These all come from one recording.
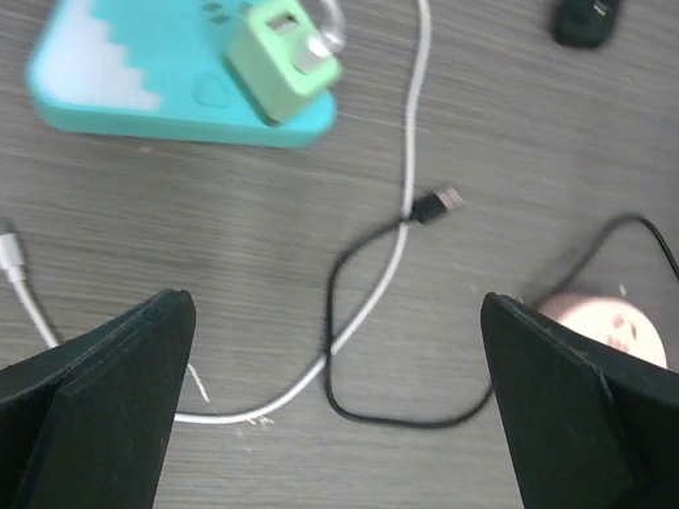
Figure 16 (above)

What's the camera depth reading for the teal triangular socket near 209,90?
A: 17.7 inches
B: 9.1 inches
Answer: B
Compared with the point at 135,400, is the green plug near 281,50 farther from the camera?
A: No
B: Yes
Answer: B
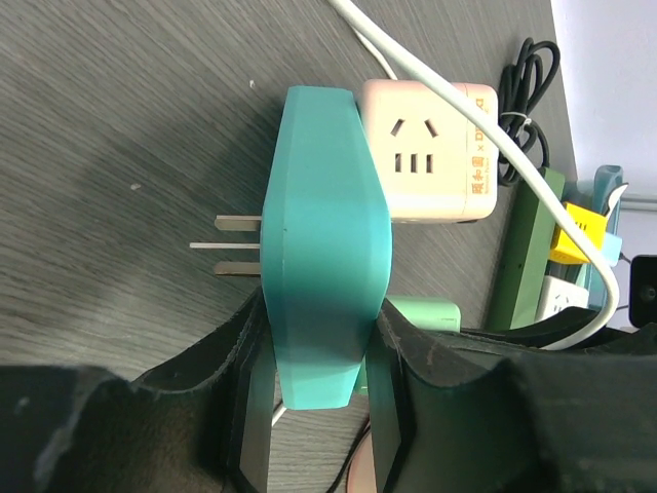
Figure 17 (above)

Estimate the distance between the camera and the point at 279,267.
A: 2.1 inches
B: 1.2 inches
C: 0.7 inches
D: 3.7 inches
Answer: D
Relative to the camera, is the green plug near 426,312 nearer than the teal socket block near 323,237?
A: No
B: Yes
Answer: A
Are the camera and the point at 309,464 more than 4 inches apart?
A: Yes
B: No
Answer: A
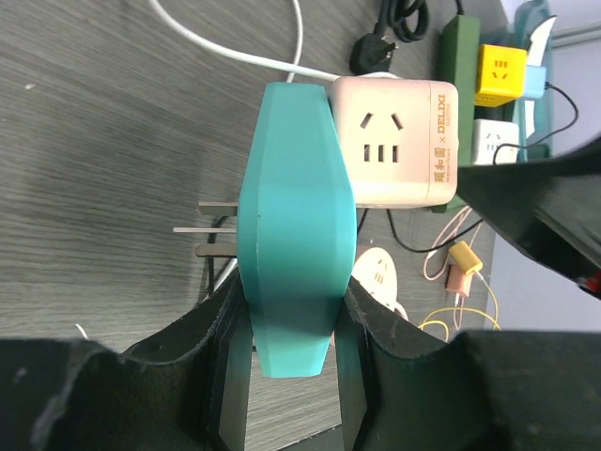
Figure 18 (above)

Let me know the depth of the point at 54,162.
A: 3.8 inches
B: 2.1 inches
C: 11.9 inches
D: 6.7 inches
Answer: D
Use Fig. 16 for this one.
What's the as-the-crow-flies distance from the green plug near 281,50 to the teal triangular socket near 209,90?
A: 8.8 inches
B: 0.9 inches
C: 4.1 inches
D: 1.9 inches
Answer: D
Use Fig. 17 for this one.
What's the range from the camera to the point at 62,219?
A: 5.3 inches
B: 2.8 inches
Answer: A
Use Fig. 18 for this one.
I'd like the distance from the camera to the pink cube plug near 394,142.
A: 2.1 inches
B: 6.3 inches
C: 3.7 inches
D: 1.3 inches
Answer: B
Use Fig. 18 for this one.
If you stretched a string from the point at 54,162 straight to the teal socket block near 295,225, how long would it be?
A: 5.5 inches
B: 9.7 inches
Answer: A
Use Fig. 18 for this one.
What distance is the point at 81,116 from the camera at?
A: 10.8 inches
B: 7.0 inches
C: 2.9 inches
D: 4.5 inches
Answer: B
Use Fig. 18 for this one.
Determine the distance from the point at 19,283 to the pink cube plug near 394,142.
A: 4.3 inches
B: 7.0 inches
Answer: B
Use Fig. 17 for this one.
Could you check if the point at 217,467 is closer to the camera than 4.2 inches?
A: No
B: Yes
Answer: B
